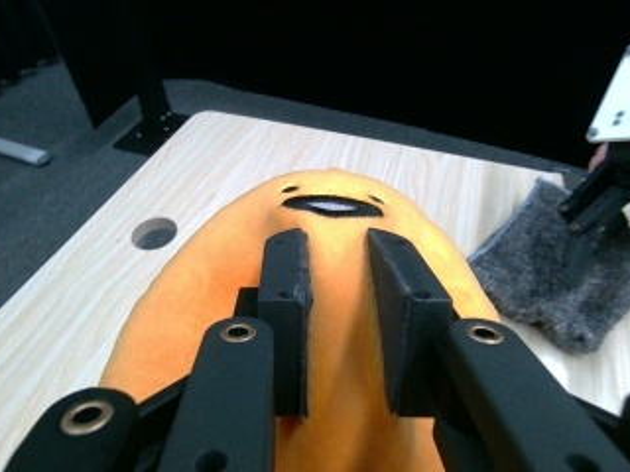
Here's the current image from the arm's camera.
| the surface at 4,392 depth from viewpoint | 13 inches |
| depth to the surface at 607,235 | 16 inches |
| the surface at 111,67 vs the surface at 300,372 nearer | The surface at 300,372 |
| the surface at 252,126 range from camera | 24 inches |
| further back: the surface at 63,221 or the surface at 367,148 | The surface at 63,221 |
